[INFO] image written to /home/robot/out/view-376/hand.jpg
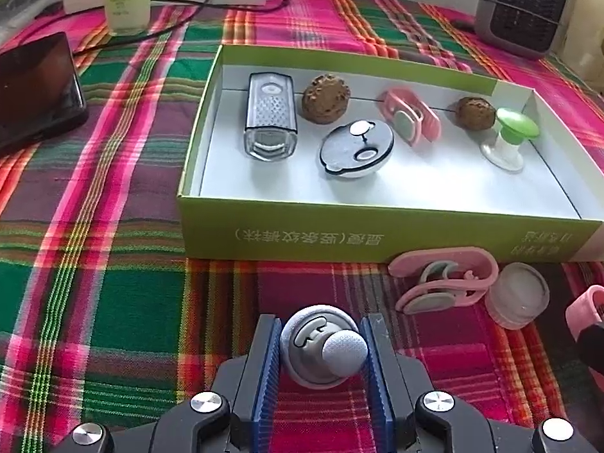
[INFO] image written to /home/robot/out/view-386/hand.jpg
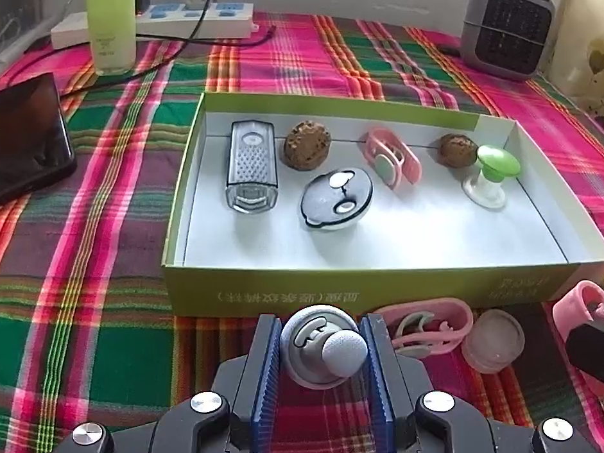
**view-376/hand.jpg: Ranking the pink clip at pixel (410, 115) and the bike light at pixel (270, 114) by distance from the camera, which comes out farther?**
The pink clip

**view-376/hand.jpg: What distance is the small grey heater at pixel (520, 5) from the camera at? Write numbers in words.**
Thirty-nine centimetres

